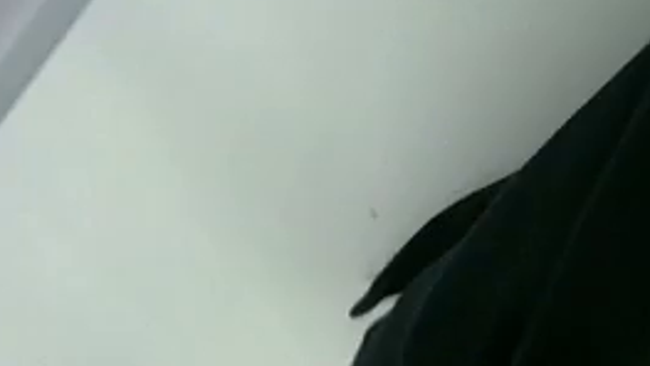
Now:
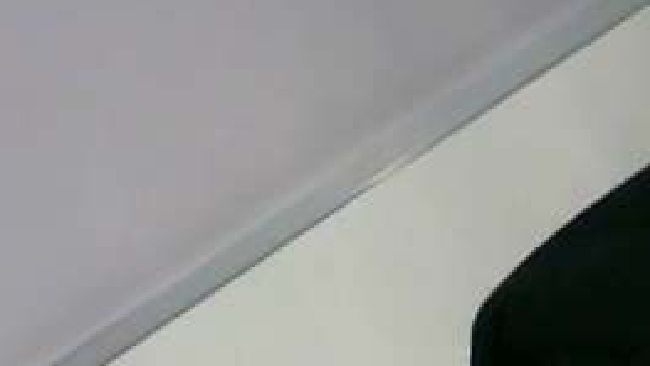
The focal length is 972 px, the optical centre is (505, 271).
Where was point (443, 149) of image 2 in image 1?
out of view
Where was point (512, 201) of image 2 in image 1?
out of view
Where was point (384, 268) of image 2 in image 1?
[169, 49]
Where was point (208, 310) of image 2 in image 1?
out of view
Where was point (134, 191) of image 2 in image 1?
out of view
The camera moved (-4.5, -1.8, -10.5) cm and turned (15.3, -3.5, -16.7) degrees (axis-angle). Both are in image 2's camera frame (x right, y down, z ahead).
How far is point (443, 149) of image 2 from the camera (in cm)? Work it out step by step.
Match in image 1: out of view, so can't triangulate
Depth ~ 66.7 cm
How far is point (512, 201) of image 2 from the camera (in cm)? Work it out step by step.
Match in image 1: out of view, so can't triangulate
Depth ~ 63.8 cm
